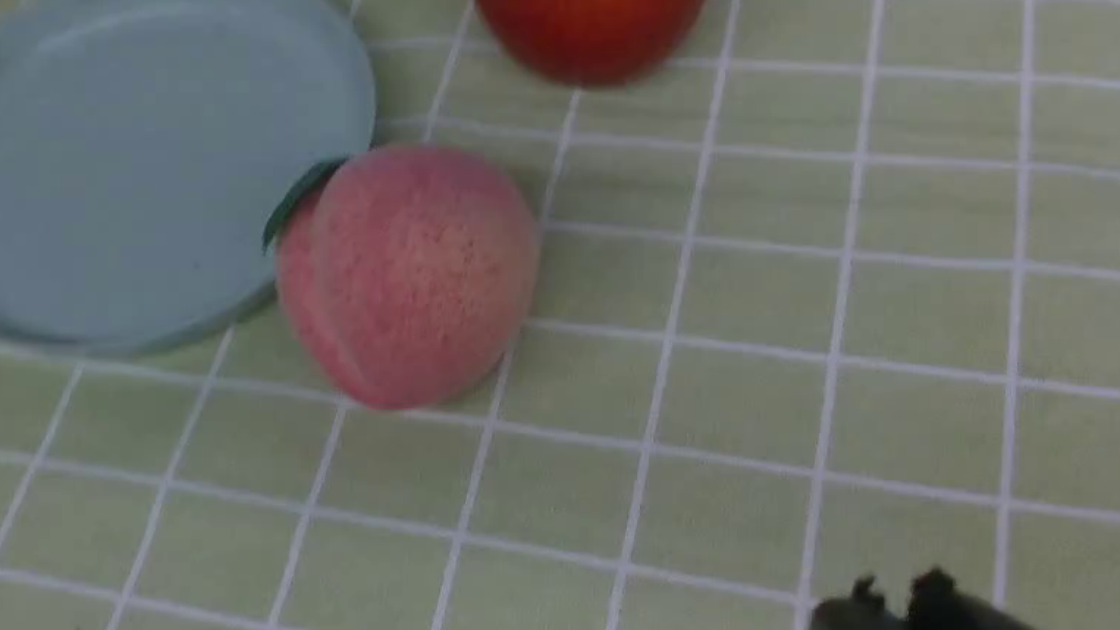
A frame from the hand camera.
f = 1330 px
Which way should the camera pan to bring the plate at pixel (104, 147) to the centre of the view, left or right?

left

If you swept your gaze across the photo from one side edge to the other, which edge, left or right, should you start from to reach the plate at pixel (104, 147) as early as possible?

left

